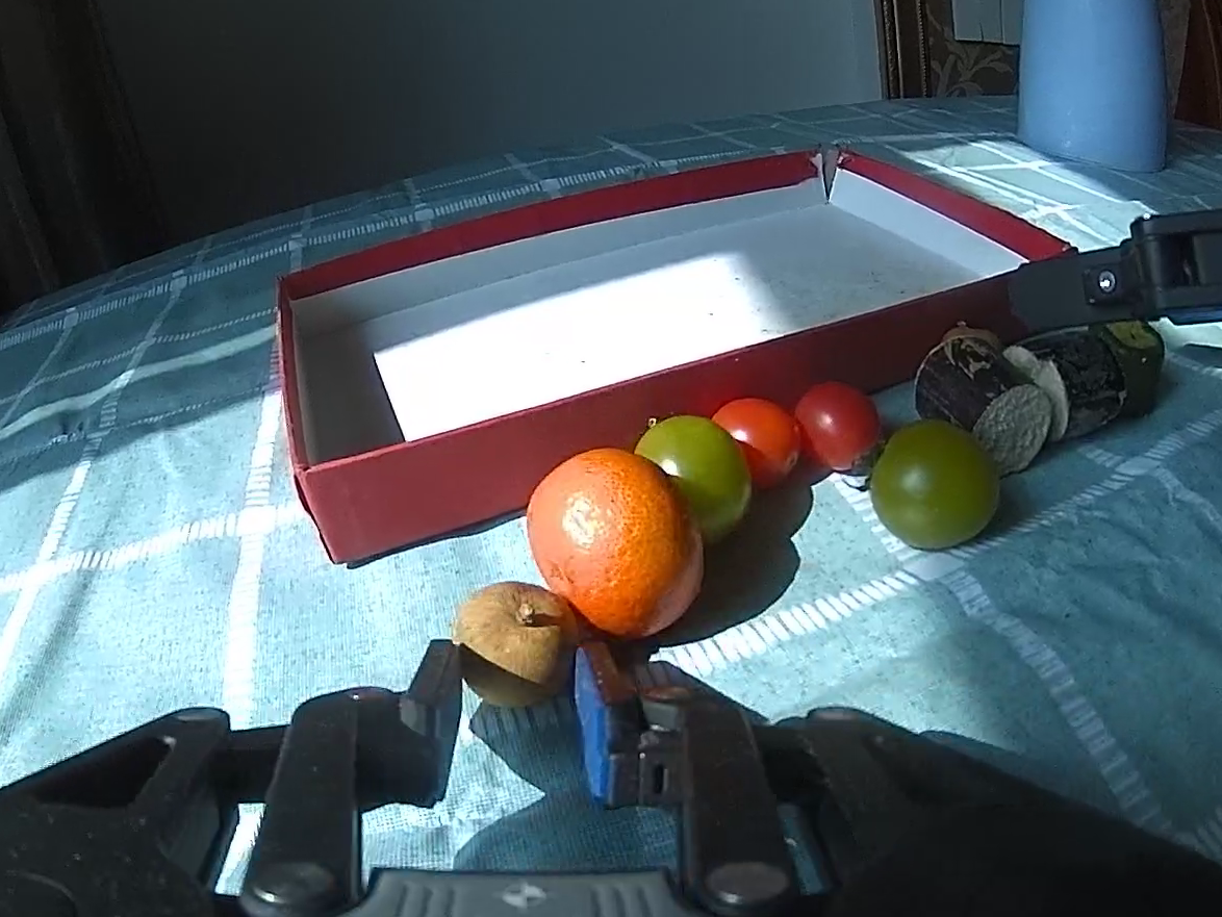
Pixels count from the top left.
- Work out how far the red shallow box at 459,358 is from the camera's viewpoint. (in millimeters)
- approx. 319 mm
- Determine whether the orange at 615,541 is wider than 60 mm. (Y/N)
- N
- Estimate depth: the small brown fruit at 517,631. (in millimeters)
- approx. 148 mm
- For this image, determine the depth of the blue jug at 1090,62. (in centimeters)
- approx. 43.9 cm
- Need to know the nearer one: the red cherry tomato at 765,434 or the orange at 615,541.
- the orange
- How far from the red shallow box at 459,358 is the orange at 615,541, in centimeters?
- approx. 17.4 cm
